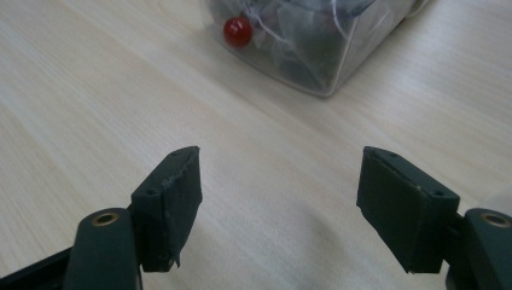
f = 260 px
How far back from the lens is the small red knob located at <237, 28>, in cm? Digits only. 14.9
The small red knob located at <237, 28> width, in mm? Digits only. 16
